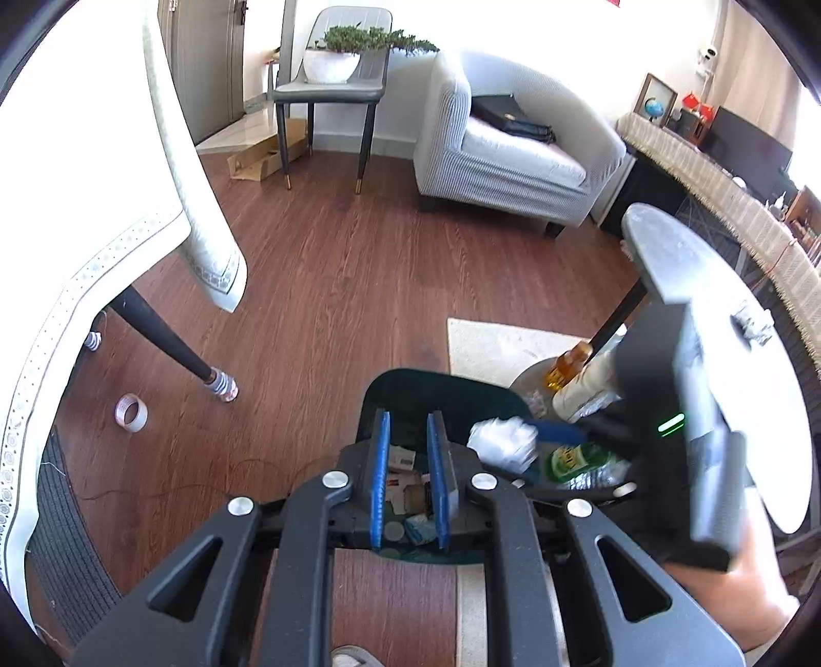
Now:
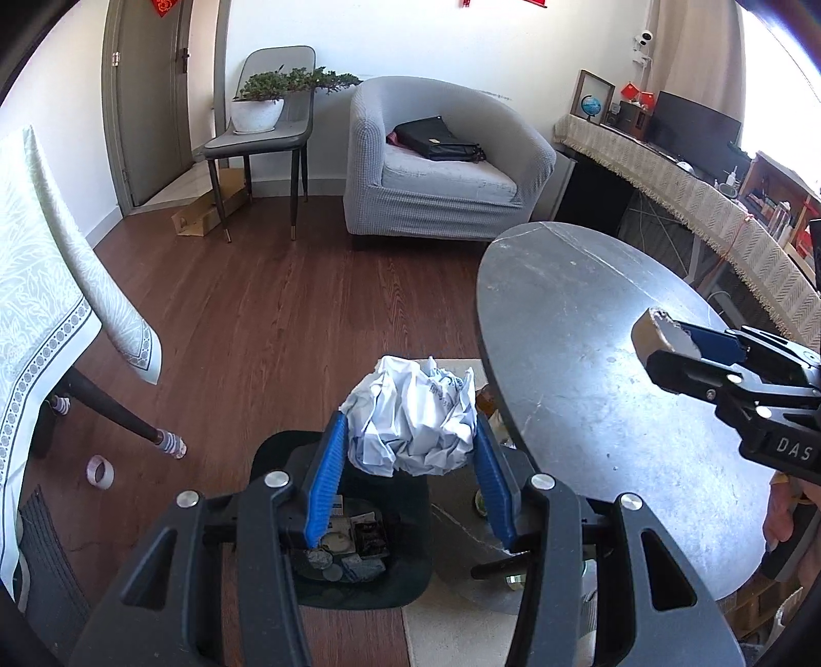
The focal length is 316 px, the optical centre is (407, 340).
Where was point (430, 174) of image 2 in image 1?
[509, 147]
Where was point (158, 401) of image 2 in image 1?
[207, 340]
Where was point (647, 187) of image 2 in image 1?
[703, 195]
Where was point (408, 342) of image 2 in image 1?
[476, 305]
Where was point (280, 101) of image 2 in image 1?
[357, 56]
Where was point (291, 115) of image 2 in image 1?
[363, 73]
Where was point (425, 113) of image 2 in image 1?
[499, 89]
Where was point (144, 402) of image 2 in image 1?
[193, 339]
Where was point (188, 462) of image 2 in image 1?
[239, 406]
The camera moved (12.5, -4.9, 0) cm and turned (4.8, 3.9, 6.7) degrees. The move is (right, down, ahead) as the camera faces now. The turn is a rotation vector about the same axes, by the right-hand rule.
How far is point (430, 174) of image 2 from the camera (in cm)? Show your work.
In image 1: (509, 147)
Lens distortion: too large to triangulate
Depth by eye ≈ 90.8 cm
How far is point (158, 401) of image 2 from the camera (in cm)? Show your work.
In image 1: (207, 340)
Lens distortion: too large to triangulate
Depth by eye ≈ 63.2 cm
